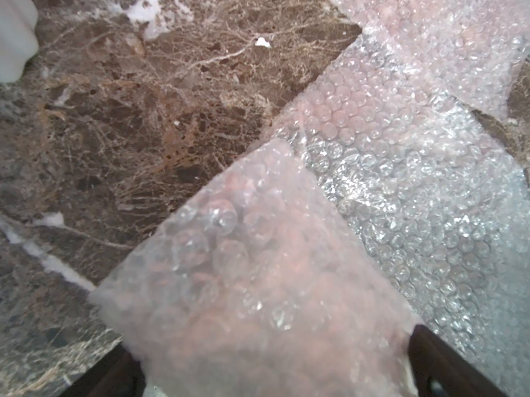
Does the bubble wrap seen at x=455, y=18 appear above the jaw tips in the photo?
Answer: yes
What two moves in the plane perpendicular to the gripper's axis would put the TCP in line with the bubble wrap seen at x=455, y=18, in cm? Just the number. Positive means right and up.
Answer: (14, 11)
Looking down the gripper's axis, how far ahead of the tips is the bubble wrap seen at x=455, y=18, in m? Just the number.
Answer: 0.18
